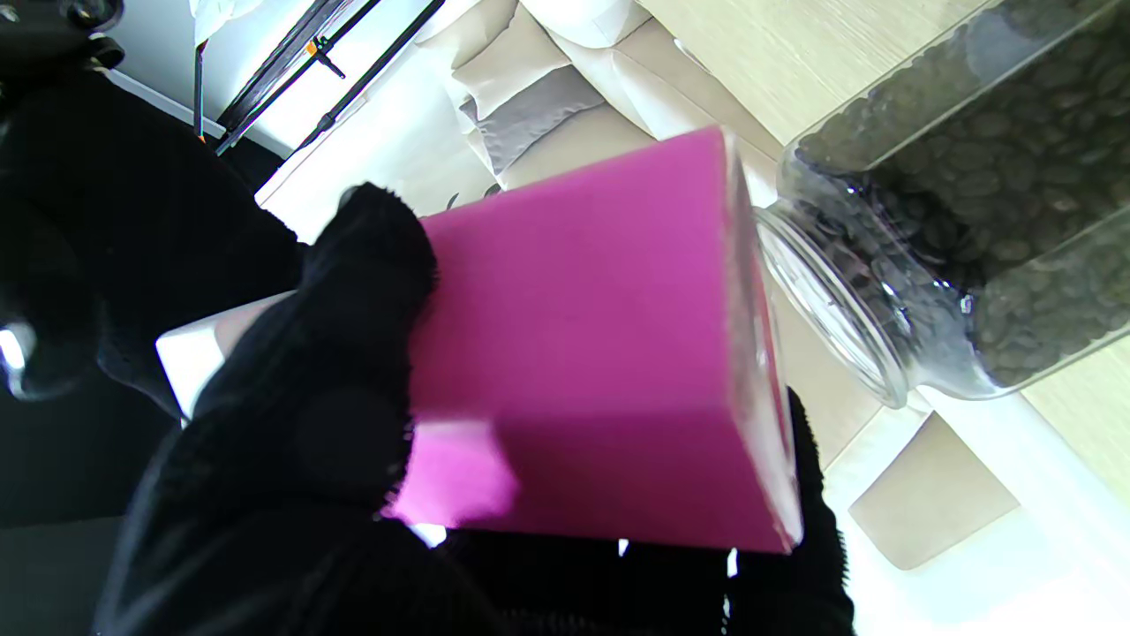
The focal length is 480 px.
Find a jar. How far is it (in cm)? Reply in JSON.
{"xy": [947, 222], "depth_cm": 13.7}
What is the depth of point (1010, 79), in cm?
13.6
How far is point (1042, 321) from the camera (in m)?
0.14
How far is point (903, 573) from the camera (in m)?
0.41
